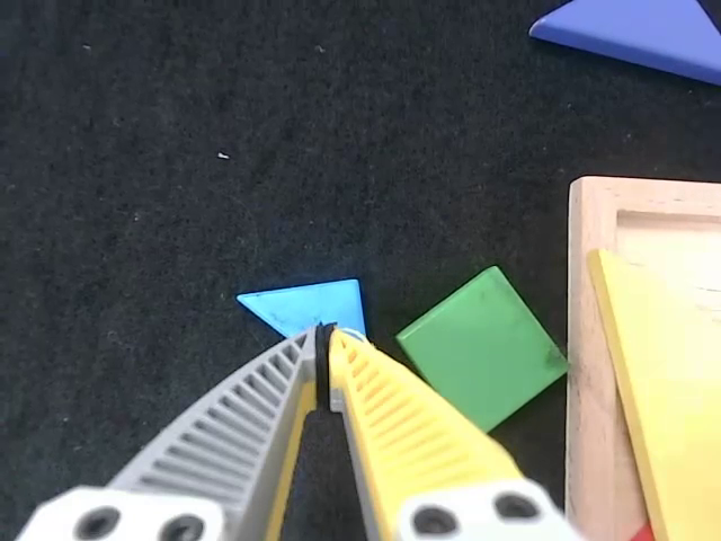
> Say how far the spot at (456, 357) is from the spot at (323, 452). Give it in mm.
45 mm
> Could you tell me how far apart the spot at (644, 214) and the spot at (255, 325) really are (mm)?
118 mm
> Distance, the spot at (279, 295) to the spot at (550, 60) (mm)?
111 mm
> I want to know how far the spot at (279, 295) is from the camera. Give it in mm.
143 mm
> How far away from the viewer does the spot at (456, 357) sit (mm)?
140 mm
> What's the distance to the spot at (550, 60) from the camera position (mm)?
161 mm
